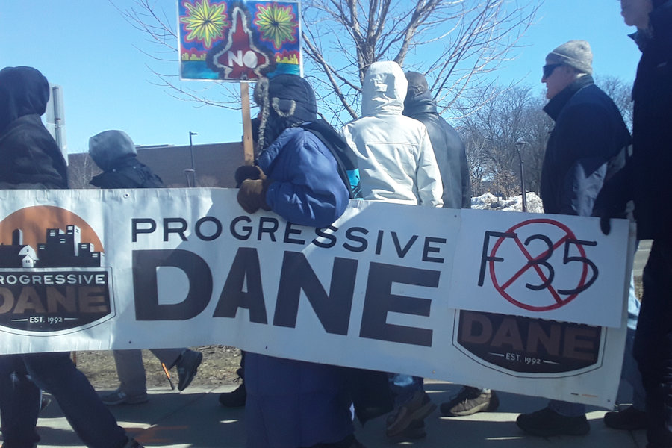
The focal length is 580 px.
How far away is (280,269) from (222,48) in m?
1.28

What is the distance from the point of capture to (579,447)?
313 cm

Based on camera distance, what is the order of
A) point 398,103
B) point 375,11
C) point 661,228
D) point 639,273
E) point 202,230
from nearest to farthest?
point 661,228 → point 202,230 → point 398,103 → point 375,11 → point 639,273

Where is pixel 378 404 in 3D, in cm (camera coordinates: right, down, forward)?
(21, 87, 278)

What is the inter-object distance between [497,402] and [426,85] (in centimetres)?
226

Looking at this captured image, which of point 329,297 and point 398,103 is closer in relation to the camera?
point 329,297

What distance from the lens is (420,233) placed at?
112 inches

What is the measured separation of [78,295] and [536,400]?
2961 millimetres

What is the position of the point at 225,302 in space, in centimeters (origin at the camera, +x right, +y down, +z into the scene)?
(-57, 40, 297)

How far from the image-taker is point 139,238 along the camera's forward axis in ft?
10.0

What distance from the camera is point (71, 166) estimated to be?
126 feet

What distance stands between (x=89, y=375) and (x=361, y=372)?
323 cm

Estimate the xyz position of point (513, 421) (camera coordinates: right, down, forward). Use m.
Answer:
(1.10, 1.23, 3.57)

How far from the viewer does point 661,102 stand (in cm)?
239

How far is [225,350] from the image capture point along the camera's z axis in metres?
5.57

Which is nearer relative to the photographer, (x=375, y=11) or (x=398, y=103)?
(x=398, y=103)

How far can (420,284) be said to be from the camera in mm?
2826

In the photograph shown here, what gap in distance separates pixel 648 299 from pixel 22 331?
3.08 metres

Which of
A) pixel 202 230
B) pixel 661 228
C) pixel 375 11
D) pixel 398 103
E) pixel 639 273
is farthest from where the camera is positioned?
pixel 639 273

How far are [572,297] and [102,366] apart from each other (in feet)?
14.0

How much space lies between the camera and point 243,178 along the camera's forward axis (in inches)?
112

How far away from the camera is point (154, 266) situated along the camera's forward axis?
3.03m

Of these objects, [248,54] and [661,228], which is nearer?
[661,228]
